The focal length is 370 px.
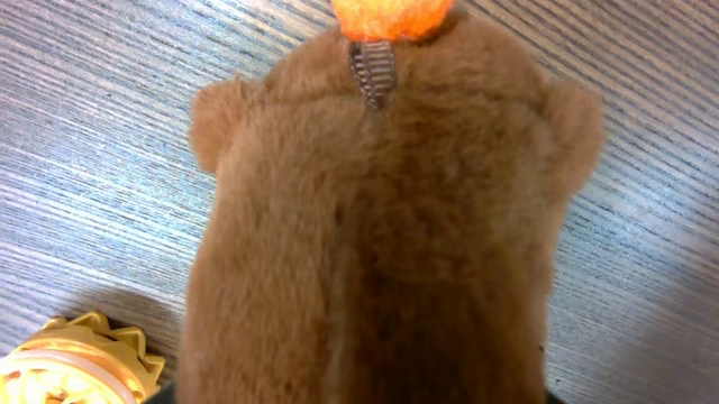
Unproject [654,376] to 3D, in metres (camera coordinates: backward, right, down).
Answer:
(-0.150, 0.122, 0.072)

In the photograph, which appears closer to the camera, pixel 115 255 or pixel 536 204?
pixel 536 204

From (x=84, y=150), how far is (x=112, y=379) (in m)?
0.08

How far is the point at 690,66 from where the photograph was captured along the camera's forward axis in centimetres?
10.5

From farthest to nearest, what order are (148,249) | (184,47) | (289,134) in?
1. (148,249)
2. (184,47)
3. (289,134)

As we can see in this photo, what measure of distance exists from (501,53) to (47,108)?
128 millimetres

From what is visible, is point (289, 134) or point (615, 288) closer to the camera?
point (289, 134)

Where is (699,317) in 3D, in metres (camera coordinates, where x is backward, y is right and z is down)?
(-0.139, 0.130, 0.044)

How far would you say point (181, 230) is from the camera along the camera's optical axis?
12.5 centimetres

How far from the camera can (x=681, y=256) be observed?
0.422 feet

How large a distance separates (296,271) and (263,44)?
0.08m

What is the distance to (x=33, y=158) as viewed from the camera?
0.378ft

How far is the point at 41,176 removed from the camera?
11.7 cm

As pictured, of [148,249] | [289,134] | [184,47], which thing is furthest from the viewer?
[148,249]

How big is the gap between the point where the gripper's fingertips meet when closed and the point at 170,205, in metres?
0.07

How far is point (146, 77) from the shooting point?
10.6 cm

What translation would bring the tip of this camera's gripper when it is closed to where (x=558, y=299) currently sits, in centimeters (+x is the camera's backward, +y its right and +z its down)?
(-4.0, 7.5, 0.2)

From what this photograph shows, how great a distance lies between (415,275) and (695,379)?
17.4cm

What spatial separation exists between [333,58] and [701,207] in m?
0.14

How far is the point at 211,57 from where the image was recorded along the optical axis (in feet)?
0.34

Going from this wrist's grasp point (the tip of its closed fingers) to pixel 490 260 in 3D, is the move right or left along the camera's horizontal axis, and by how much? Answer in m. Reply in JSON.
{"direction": "right", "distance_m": 0.022}

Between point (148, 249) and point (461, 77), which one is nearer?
point (461, 77)

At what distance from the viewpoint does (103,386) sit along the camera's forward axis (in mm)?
119

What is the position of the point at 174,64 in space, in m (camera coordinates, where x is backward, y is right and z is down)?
(-0.105, -0.054, -0.040)

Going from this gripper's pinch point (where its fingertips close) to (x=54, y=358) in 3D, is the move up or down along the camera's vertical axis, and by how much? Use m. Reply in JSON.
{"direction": "down", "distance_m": 0.018}

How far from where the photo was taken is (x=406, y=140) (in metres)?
0.06

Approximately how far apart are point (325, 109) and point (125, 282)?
0.382 ft
